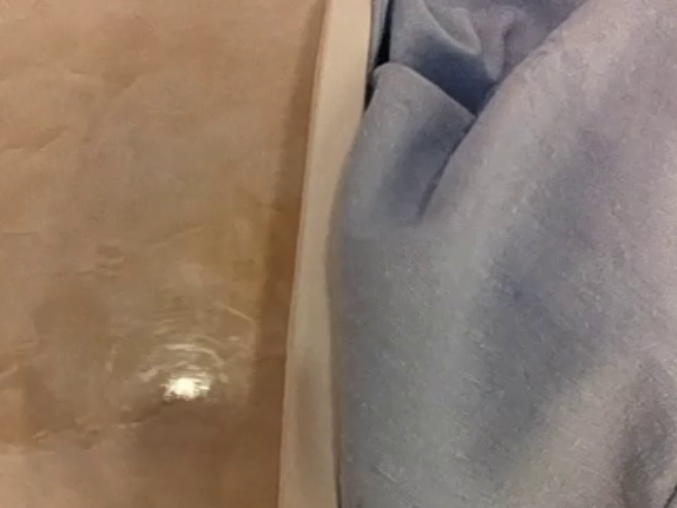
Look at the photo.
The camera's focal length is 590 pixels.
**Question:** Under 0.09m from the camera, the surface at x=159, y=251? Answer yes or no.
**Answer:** no

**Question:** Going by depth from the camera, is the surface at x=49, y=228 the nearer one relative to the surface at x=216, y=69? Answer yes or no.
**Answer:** yes

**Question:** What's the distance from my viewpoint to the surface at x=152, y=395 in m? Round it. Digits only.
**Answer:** 0.16

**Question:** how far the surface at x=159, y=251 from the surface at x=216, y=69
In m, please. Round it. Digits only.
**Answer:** 0.07

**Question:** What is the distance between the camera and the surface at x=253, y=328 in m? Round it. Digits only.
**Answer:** 0.17

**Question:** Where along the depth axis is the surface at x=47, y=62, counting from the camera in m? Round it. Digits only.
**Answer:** 0.18

